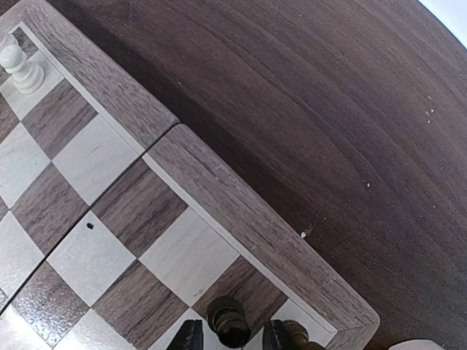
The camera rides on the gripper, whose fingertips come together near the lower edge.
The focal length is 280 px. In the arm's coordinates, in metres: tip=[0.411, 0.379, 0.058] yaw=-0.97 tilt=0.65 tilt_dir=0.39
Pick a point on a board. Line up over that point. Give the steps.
Board: pixel (105, 224)
Going straight down, the gripper lands at: (232, 334)
Offset right in the picture ≈ -0.050 m
Offset up in the picture ≈ 0.042 m
Picture right, in the arm's axes = (cos(yaw), sin(yaw)) = (cos(-0.97), sin(-0.97)) = (0.565, -0.825)
Picture up, in the arm's axes = (-sin(yaw), cos(yaw)) = (0.825, 0.565)
Move = offset right × picture right + offset up × picture up = -0.050 × (0.565, -0.825) + 0.042 × (0.825, 0.565) = (0.006, 0.065) m
Target = tip + move = (0.411, 0.379) + (0.006, 0.065) = (0.417, 0.444) m
Distance to move = √(0.006² + 0.065²) = 0.065 m
Lined up to begin with (within 0.02 m)? 0.065 ≥ 0.02, so no
